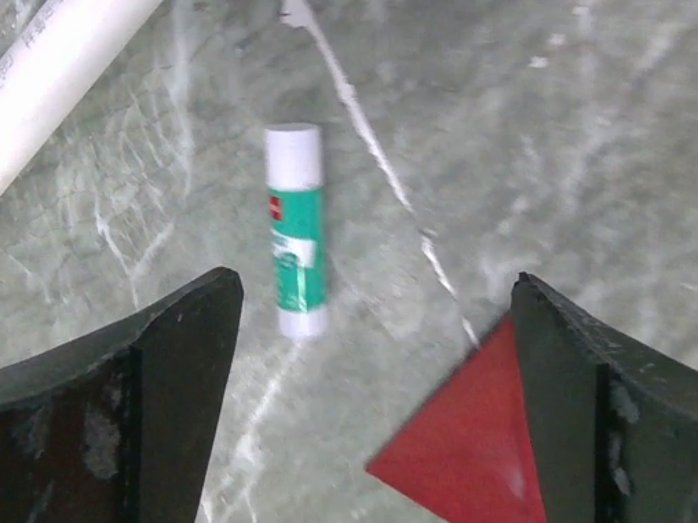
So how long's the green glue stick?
approx. 8.2 centimetres

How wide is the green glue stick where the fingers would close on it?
approx. 1.8 centimetres

